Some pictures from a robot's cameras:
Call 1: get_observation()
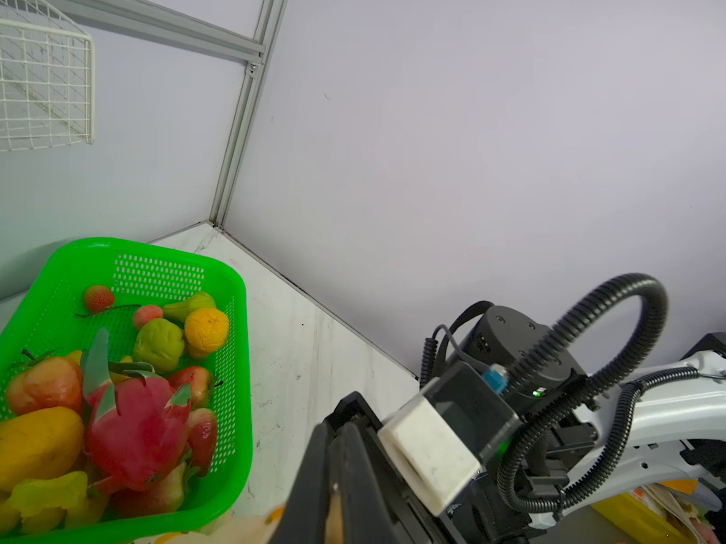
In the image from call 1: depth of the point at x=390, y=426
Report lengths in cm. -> 12.1 cm
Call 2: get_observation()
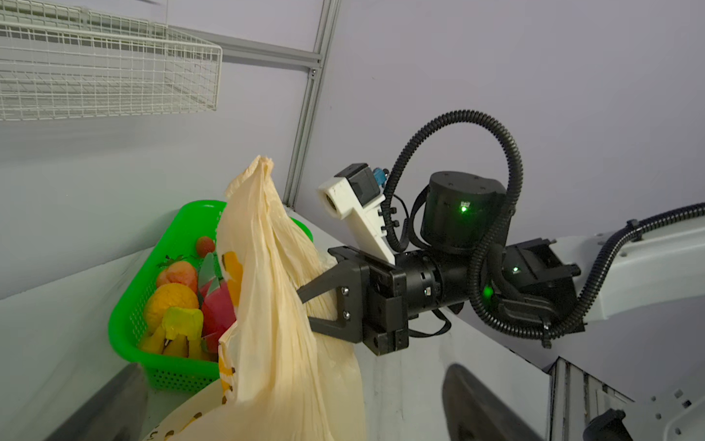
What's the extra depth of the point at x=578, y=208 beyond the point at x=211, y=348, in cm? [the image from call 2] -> 27.7 cm
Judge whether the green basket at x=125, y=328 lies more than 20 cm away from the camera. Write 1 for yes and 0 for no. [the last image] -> 1
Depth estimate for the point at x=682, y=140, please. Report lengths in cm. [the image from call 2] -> 59.5 cm
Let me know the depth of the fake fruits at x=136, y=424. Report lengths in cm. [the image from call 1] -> 28.4 cm
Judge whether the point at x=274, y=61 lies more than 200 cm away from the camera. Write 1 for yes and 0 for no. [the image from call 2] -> 0
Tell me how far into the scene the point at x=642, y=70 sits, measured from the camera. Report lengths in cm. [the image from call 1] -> 48.7 cm
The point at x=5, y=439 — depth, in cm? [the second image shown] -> 31.5 cm
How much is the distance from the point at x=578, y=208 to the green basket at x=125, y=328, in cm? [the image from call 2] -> 76.3 cm
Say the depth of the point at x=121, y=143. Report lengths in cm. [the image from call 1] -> 46.0 cm
